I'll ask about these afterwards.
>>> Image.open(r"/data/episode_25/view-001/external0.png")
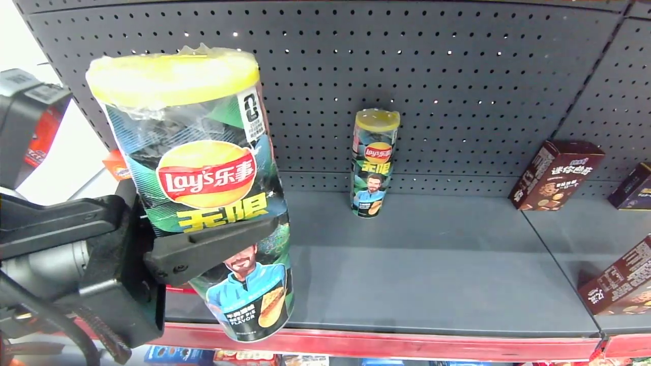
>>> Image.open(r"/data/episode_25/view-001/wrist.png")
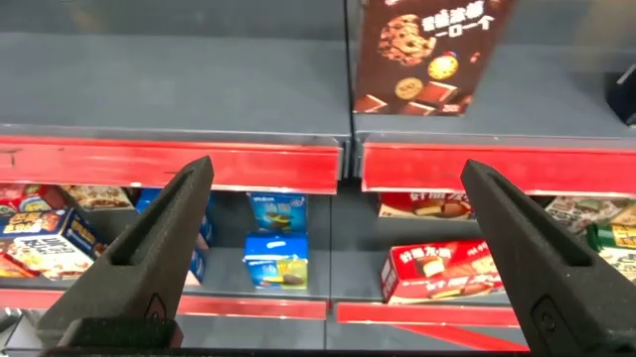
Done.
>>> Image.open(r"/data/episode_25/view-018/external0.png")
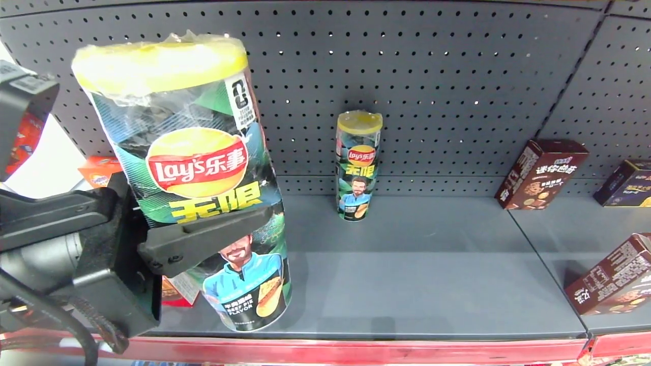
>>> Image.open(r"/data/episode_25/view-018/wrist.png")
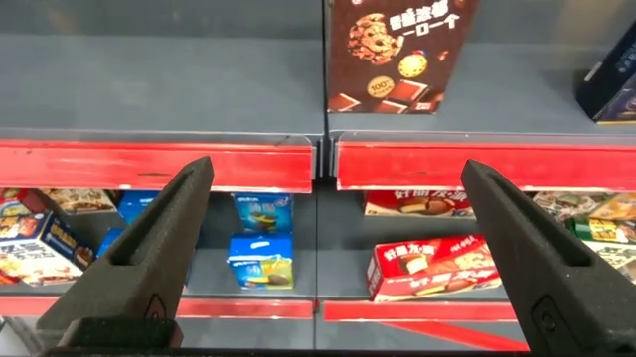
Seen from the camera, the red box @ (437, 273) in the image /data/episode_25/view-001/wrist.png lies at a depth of 49.4cm.
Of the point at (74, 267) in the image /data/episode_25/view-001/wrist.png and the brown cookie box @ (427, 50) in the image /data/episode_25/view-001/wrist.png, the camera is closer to the brown cookie box @ (427, 50) in the image /data/episode_25/view-001/wrist.png.
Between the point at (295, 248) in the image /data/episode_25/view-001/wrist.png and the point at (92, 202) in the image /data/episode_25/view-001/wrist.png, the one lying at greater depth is the point at (92, 202) in the image /data/episode_25/view-001/wrist.png.
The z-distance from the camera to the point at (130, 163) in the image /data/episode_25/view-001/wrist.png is 25.5cm.
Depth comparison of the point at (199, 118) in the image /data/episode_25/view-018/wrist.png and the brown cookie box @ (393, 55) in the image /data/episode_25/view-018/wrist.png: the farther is the point at (199, 118) in the image /data/episode_25/view-018/wrist.png.
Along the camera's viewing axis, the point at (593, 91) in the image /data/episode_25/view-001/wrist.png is 28.2cm out.
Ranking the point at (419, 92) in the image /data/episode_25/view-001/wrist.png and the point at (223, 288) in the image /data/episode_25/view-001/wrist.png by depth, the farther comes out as the point at (223, 288) in the image /data/episode_25/view-001/wrist.png.
